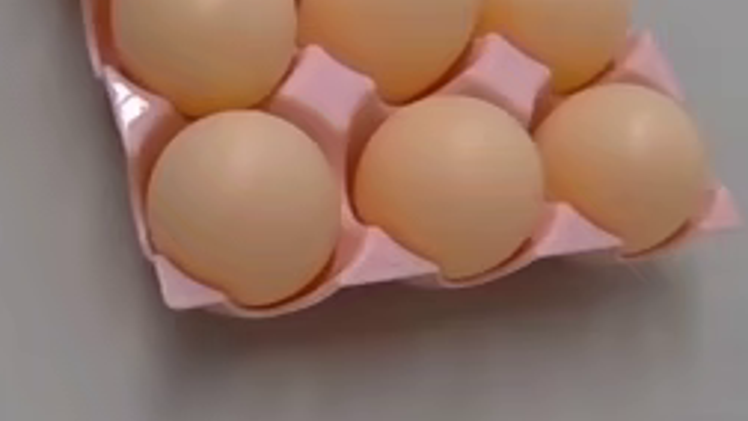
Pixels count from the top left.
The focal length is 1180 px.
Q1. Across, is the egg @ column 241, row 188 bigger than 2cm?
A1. Yes.

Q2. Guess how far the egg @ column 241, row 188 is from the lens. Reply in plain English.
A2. The camera depth at the egg @ column 241, row 188 is 22.2cm.

